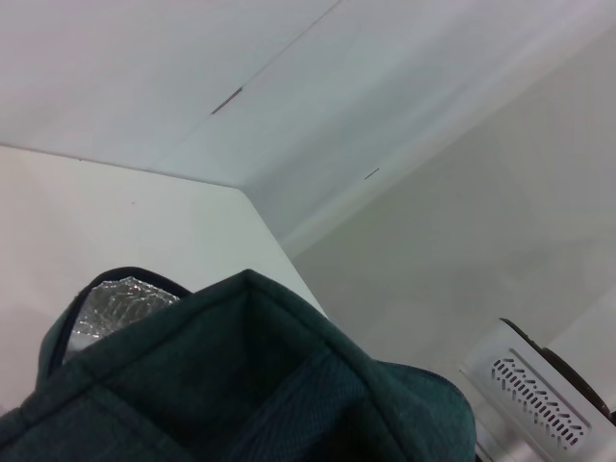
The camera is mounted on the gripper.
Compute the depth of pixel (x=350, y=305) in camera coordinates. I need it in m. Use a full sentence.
Measured from the camera, pixel (x=350, y=305) is 1.534 m away.

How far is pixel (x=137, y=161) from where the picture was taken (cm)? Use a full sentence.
Along the camera's viewing axis, pixel (x=137, y=161) is 63.2 cm out.

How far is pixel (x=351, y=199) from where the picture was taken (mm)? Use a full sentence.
From the lens, pixel (x=351, y=199) is about 1360 mm away.

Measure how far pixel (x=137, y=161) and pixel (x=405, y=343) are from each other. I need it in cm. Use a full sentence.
The estimated distance from pixel (x=405, y=343) to pixel (x=137, y=161) is 104.9 cm.

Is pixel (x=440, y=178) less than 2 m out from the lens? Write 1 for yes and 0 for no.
1

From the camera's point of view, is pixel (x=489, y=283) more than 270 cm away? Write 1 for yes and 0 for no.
0

